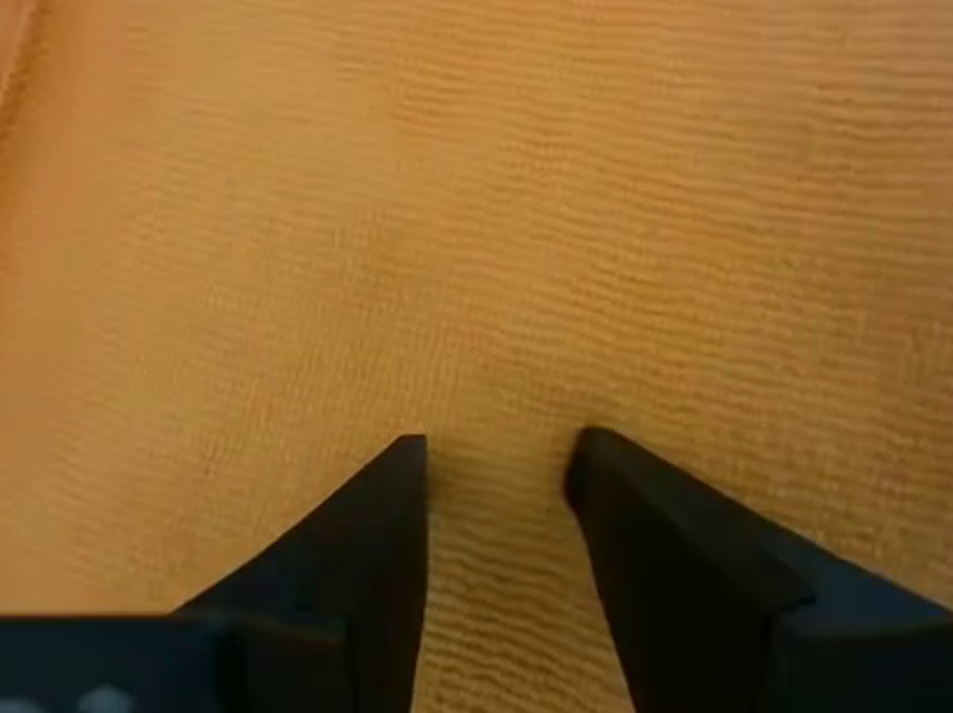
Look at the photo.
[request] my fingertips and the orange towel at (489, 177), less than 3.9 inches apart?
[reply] yes
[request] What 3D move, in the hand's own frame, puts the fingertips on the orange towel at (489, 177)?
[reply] left 0.1 inches, then up 1.6 inches, then forward 0.6 inches
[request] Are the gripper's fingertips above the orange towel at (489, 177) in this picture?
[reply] no
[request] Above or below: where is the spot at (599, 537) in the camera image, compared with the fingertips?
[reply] below
